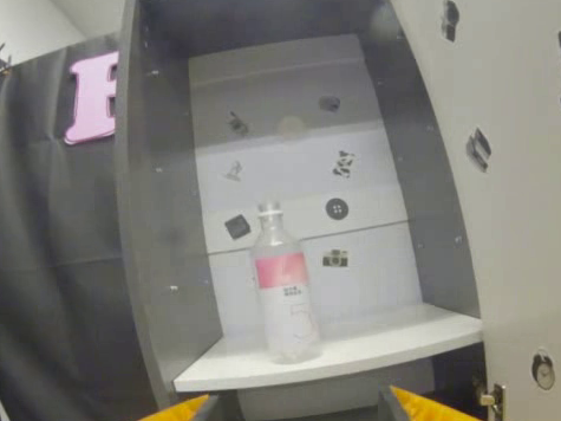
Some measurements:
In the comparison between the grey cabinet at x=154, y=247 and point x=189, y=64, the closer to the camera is the grey cabinet at x=154, y=247.
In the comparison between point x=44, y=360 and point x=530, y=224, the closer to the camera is point x=530, y=224.
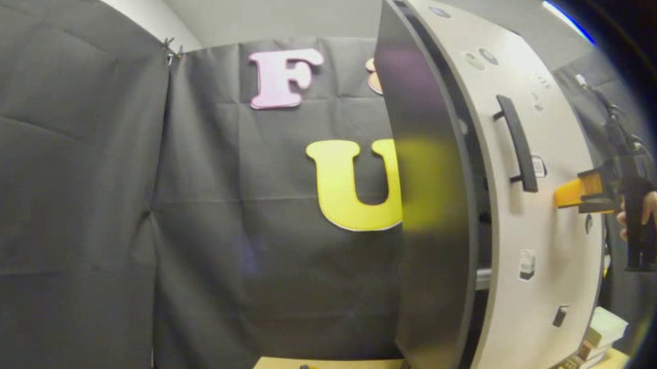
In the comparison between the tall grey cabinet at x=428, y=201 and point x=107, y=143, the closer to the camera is the tall grey cabinet at x=428, y=201.
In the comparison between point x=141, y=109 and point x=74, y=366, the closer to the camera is point x=74, y=366.
